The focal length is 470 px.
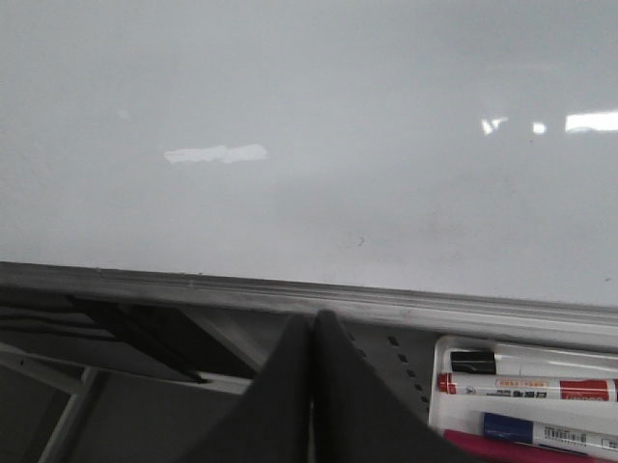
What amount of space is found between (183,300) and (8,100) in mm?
176

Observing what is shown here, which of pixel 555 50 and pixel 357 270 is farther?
pixel 357 270

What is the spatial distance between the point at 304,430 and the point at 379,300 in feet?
0.573

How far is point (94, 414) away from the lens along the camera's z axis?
1.321 metres

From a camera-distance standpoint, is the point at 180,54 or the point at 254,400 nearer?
the point at 254,400

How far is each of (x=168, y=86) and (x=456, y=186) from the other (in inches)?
6.29

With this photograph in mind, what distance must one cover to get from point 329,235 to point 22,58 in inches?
8.81

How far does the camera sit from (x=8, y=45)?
297 millimetres

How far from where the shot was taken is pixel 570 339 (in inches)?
8.13

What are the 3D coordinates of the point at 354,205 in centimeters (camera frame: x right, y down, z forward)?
(2.1, -0.8, 23.2)

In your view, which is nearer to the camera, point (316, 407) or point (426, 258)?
point (316, 407)

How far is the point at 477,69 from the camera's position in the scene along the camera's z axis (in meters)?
0.193

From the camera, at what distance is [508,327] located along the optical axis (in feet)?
0.711

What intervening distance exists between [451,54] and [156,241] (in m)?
0.198

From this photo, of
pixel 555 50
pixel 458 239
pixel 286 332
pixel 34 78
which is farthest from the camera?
pixel 34 78

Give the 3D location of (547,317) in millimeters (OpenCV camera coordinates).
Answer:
(103, 42, 210)

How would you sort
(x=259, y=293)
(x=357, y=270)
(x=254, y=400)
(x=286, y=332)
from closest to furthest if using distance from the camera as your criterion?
(x=254, y=400) → (x=286, y=332) → (x=357, y=270) → (x=259, y=293)

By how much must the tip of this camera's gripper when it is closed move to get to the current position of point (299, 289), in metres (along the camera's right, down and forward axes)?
(-0.008, 0.006, 0.142)

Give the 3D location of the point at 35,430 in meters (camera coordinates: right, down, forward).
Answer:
(-0.701, 0.528, 1.202)

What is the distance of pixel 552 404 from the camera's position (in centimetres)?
32.8

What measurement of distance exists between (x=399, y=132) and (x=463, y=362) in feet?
0.686

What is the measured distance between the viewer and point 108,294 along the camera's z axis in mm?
316

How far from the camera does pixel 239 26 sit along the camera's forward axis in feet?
0.755

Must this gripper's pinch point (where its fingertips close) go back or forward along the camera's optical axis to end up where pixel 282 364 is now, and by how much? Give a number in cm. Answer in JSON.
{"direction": "back", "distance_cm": 2.9}

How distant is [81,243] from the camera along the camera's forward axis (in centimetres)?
32.0

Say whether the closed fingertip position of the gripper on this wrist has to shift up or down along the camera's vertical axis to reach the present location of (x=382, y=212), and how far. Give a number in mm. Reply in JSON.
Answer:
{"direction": "up", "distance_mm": 36}

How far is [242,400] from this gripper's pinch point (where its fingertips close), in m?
0.042
